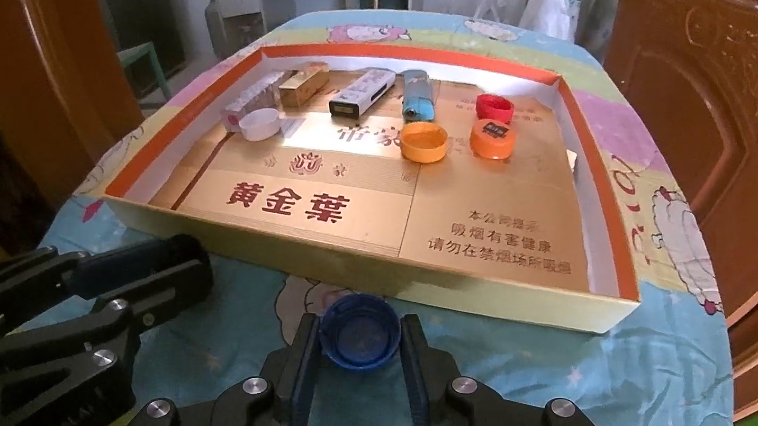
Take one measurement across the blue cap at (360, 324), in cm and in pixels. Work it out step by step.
Real size ~ 3.0 cm
Edge pixels: (360, 293), (360, 370)
Size in pixels = 370 - 293 = 77 px
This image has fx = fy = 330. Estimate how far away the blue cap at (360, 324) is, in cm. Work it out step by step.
Depth = focal length * real size / size in pixels = 330 * 3.0 / 77 = 12.9 cm
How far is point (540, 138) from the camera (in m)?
0.209
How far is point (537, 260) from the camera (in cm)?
15.2
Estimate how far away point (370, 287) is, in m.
0.143
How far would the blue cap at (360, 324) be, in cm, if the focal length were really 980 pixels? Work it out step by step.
Depth = focal length * real size / size in pixels = 980 * 3.0 / 77 = 38.2 cm
